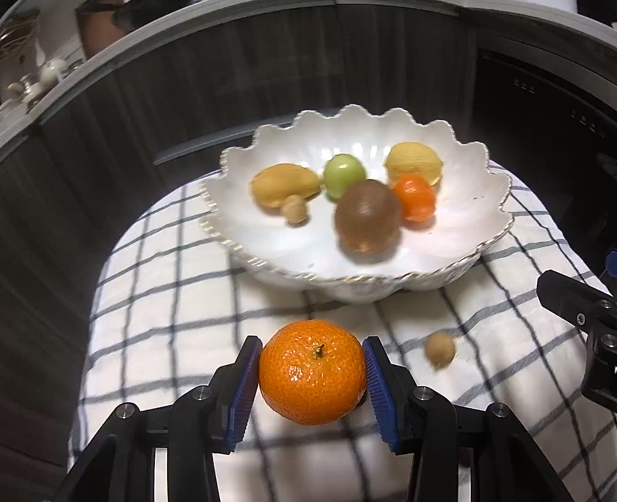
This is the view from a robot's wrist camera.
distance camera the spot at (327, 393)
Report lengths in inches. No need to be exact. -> 3 inches.
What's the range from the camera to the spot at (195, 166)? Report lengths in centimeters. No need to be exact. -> 75 centimeters.
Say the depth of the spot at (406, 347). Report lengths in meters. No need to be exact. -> 0.17 meters.
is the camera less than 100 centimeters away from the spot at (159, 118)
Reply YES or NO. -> YES.
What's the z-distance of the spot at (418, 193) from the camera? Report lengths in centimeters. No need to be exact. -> 23 centimeters.
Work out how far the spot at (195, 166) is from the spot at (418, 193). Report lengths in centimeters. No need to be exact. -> 71 centimeters.
